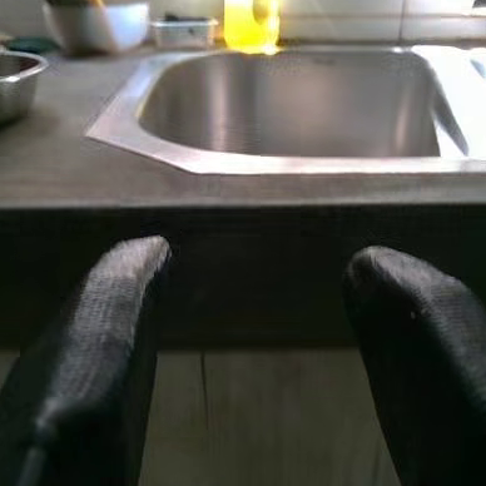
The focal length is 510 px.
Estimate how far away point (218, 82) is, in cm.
64.7
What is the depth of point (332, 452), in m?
0.316
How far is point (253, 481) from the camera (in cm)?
32.9
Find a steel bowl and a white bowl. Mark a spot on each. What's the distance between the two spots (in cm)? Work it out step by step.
Steel bowl: pixel (10, 79), depth ≈ 31.3 cm
White bowl: pixel (77, 28), depth ≈ 60.6 cm
Difference in the image plane ≈ 14.8 cm
Depth difference = 60.6 - 31.3 = 29.3 cm
Straight-line distance = √(difference in the image plane² + depth difference²) = √(14.8² + 29.3²) = 32.8 cm
